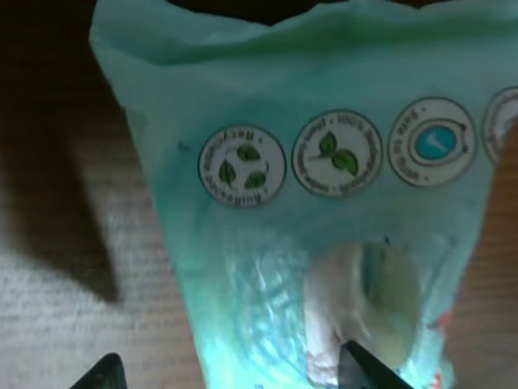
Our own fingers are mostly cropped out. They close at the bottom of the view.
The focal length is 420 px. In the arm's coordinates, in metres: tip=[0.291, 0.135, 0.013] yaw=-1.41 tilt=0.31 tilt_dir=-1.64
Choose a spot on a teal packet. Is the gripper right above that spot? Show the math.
Teal packet: pixel (321, 122)
Where the gripper would land: (201, 335)
Error right in the picture ~ 0.026 m
Error up in the picture ~ 0.055 m
Picture right, in the arm's axes = (cos(yaw), sin(yaw)) = (cos(-1.41), sin(-1.41)) = (0.160, -0.987)
Picture up, in the arm's axes = (-sin(yaw), cos(yaw)) = (0.987, 0.160)
Move = error right * picture right + error up * picture up = 0.026 * (0.160, -0.987) + 0.055 * (0.987, 0.160) = (0.058, -0.017) m
New position = tip + move = (0.291, 0.135) + (0.058, -0.017) = (0.349, 0.118) m
Length of the move = sqrt(0.058**2 + (-0.017)**2) = 0.060 m
Lined up (within 0.02 m)? 0.060 >= 0.02, so no
